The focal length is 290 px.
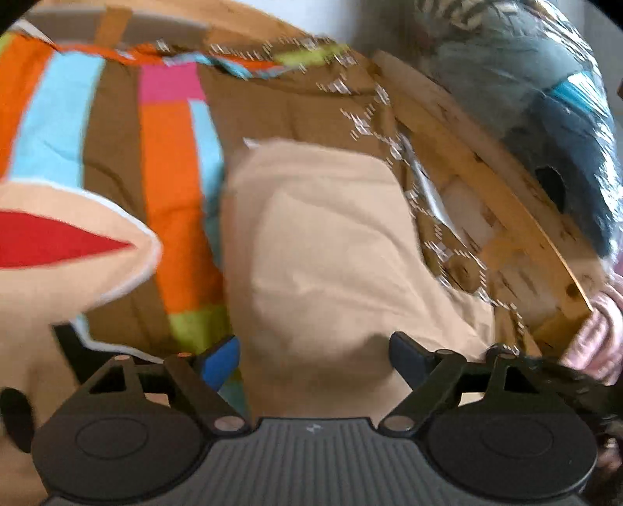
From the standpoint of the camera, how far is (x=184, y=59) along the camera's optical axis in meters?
0.310

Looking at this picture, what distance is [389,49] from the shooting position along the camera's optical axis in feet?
1.879

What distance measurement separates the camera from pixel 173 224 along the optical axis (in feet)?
0.753

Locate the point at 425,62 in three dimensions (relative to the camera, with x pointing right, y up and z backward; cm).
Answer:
(22.7, 42.2, -44.7)

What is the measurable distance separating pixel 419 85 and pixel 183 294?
1.938 feet

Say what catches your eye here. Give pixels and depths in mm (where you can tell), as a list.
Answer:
- brown patterned bedspread [312, 104]: 378 mm
- beige garment [323, 248]

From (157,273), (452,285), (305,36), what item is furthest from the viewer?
(305,36)

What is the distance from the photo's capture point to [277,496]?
3.8 centimetres

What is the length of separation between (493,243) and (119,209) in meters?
0.535

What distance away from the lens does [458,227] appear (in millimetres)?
492

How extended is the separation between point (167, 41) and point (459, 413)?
0.522 m

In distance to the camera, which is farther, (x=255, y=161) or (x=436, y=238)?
(x=436, y=238)

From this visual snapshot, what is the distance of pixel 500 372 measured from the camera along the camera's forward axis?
0.240 ft

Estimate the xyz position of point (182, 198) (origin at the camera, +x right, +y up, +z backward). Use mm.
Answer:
(-122, 64, -240)

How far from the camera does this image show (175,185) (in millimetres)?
237

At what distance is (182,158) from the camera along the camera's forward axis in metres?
0.247

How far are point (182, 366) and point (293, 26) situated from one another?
553 mm

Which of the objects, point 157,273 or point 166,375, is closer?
point 166,375
